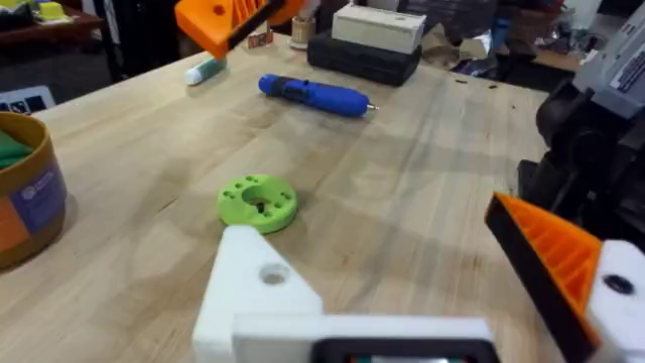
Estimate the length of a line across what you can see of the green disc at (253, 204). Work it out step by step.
True size ≈ 8.5 cm
Edge pixels: (218, 204), (296, 204)
Size in the image = 296 − 218 = 78 px
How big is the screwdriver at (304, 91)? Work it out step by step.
True size ≈ 22.0 cm
Edge pixels: (259, 80), (376, 109)
Size in the image = √((376 − 259)² + (109 − 80)²) = 121 px
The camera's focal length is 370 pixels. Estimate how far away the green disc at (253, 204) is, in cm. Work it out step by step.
Distance from the camera = focal length × true size / size in the image = 370 × 8.5 / 78 = 40.3 cm
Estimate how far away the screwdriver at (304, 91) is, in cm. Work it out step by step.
Distance from the camera = focal length × true size / size in the image = 370 × 22.0 / 121 = 67.3 cm
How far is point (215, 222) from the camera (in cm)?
40.3
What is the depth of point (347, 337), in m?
0.098
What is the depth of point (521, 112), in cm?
74.3
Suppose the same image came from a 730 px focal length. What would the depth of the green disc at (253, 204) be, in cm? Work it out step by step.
Distance from the camera = focal length × true size / size in the image = 730 × 8.5 / 78 = 79.6 cm
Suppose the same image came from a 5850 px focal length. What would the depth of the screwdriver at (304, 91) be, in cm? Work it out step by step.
Distance from the camera = focal length × true size / size in the image = 5850 × 22.0 / 121 = 1063.6 cm
